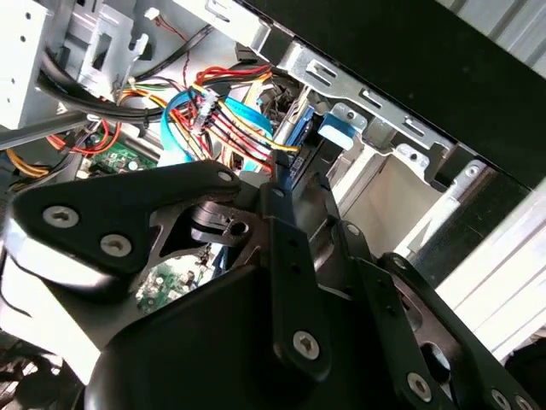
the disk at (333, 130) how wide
Around 0.4in
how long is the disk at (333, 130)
Around 0.6in
